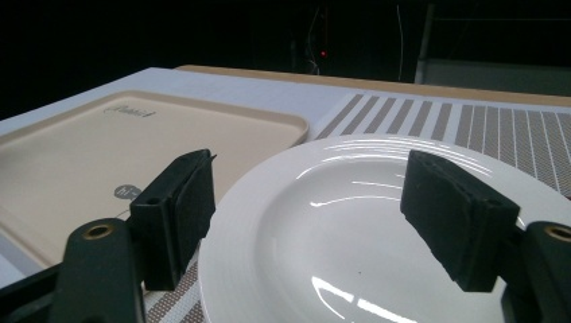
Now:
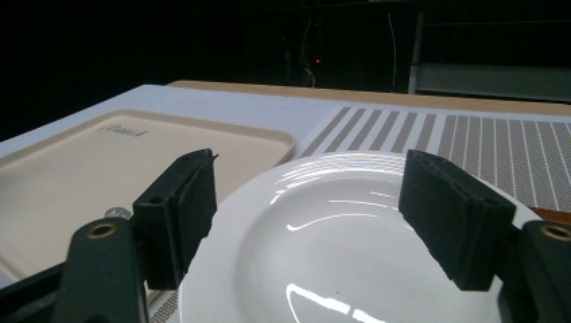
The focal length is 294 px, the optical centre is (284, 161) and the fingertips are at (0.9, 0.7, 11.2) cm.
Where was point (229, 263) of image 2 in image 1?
[248, 240]
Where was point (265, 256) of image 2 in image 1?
[284, 235]
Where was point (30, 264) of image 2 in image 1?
[40, 238]
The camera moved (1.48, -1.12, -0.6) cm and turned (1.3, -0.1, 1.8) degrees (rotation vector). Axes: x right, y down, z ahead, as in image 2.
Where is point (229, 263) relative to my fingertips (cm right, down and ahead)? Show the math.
In image 1: (248, 240)
Lens distortion: small
Without the rotation = (248, 240) rotated by (-1.3, 0.1, -1.8) degrees = (251, 248)
Disparity in x = 251 - 229 = 22 px
Pixels from centre = 251 - 284 = -33 px
Depth = (focal length × move right - pixels from centre × move ahead) / disparity = (294 × 1.48 - (-33) × (-0.6)) / 22 = (435.12 - 19.8) / 22 = 415.32 / 22 = 18.9 cm
Right of the camera = (x - centre x) × depth / focal length = (229 - 284) × 18.9 / 294 = -3.5 cm
Down from the camera = (y - centre y) × depth / focal length = (263 - 161) × 18.9 / 294 = 6.6 cm
Offset = (right, down, depth) - fingertips = (-3.5, 6.6, 18.9) - (0.9, 0.7, 11.2) = (-4.4, 5.9, 7.7) cm
Between the fingers? no
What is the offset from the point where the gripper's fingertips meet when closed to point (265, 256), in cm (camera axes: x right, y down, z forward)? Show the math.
In image 1: (284, 235)
Lens distortion: small
Without the rotation = (284, 235) rotated by (-1.3, 0.1, -1.8) degrees = (287, 242)
Disparity in x = 287 - 265 = 22 px
Pixels from centre = 287 - 284 = 3 px
Depth = (focal length × move right - pixels from centre × move ahead) / disparity = (294 × 1.48 - 3 × (-0.6)) / 22 = (435.12 - (-1.8)) / 22 = 436.92 / 22 = 19.9 cm
Right of the camera = (x - centre x) × depth / focal length = (265 - 284) × 19.9 / 294 = -1.3 cm
Down from the camera = (y - centre y) × depth / focal length = (256 - 161) × 19.9 / 294 = 6.4 cm
Offset = (right, down, depth) - fingertips = (-1.3, 6.4, 19.9) - (0.9, 0.7, 11.2) = (-2.2, 5.7, 8.7) cm
Between the fingers? no
